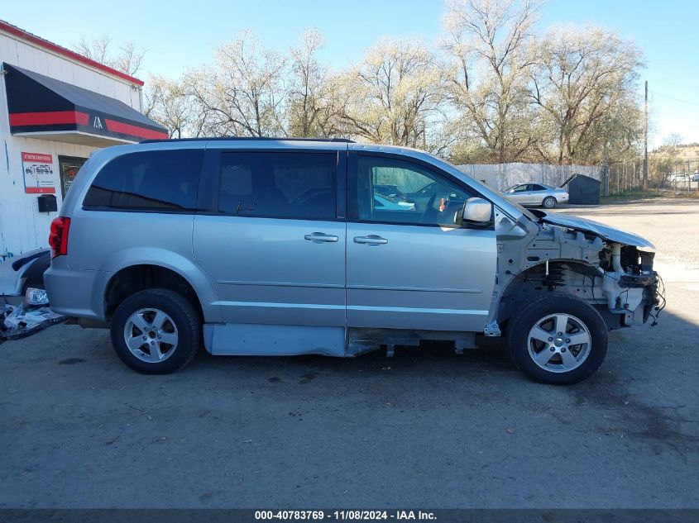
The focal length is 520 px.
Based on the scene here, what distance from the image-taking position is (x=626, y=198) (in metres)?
36.4

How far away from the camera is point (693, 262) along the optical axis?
1030 cm

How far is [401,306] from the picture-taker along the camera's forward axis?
4426 millimetres

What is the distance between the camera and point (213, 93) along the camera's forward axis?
101 ft

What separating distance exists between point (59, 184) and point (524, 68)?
3401cm

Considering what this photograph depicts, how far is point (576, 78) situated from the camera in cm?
3688

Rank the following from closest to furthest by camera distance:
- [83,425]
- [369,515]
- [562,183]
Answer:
[369,515], [83,425], [562,183]

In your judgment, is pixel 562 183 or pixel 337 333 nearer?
pixel 337 333

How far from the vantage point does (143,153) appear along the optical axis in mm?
4781

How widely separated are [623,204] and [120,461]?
111 feet

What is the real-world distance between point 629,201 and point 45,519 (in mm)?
38146

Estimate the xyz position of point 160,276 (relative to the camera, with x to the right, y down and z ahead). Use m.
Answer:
(-1.78, 0.14, 4.93)

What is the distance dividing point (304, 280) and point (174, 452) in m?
1.68

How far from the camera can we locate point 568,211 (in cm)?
2597

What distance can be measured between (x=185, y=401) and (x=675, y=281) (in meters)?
8.21

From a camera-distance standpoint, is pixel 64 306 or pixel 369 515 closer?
pixel 369 515

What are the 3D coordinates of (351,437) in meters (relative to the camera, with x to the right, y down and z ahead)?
(0.01, 1.22, 3.60)

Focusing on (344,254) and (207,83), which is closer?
(344,254)

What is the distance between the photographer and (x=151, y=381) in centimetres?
464

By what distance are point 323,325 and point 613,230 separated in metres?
2.84

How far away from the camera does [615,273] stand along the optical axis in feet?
15.3

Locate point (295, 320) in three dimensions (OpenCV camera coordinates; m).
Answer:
(-0.47, 0.52, 4.56)

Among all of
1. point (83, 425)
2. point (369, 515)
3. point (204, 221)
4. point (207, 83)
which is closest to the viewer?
point (369, 515)
